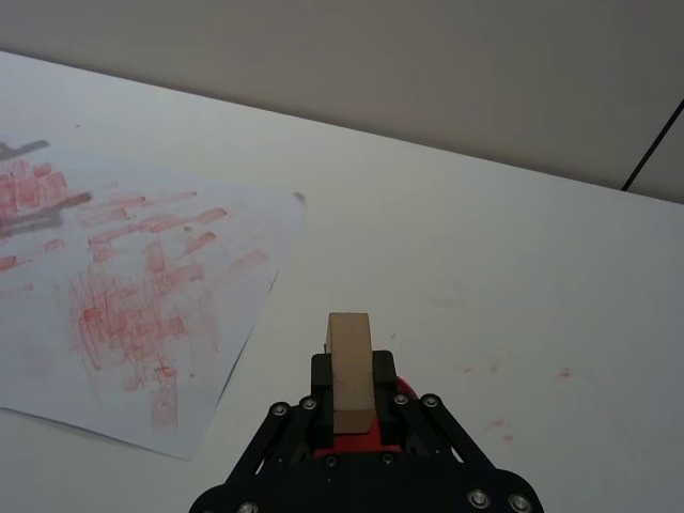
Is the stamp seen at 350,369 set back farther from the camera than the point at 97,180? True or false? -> false
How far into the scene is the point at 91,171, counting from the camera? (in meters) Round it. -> Looks like 0.35 meters.
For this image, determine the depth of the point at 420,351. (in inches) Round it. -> I'd estimate 10 inches.
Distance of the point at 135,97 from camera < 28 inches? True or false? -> true
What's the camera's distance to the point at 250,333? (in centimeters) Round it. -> Maybe 26 centimeters.
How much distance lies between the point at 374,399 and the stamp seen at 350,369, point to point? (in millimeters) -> Just about 15 millimeters.
